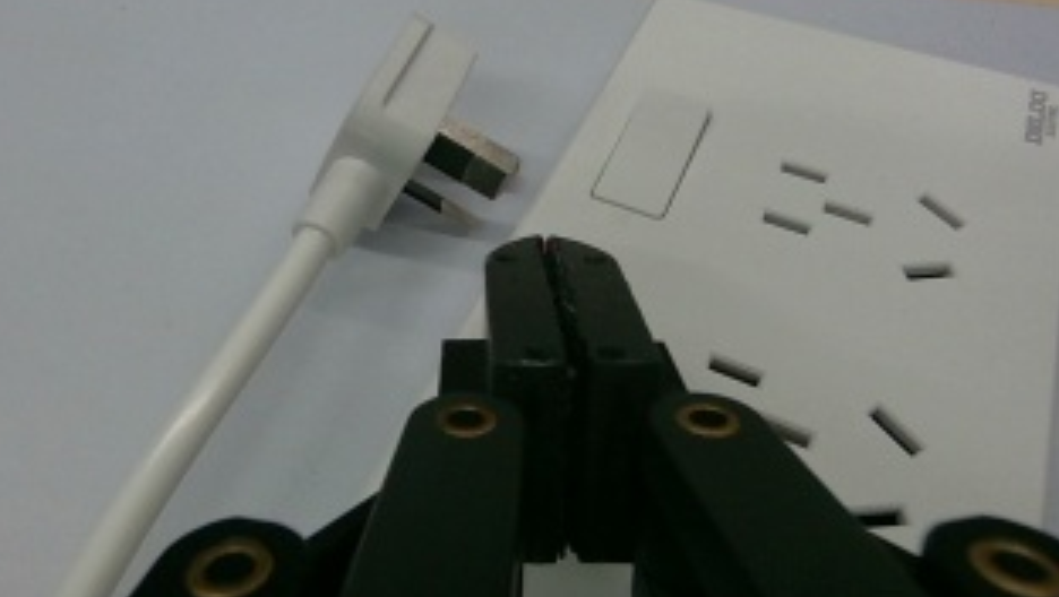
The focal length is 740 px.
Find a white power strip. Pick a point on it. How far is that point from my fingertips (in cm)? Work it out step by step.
Where the fingertips would meet: pixel (539, 297), depth ~ 11.2 cm
White power strip: pixel (812, 178), depth ~ 13.4 cm
Forward = object depth - fingertip depth = 13.4 - 11.2 = 2.2 cm
Right of the fingertips ~ 5.2 cm
Down from the fingertips ~ -2.0 cm
Straight-line distance = sqrt(forward**2 + right**2 + down**2) = sqrt(2.2**2 + 5.2**2 + (-2.0)**2) = 6.0 cm
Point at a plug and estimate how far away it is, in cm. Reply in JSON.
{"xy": [398, 130], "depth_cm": 13.7}
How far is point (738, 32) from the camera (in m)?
0.158
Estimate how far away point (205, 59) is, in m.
0.203
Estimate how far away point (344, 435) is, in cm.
13.7
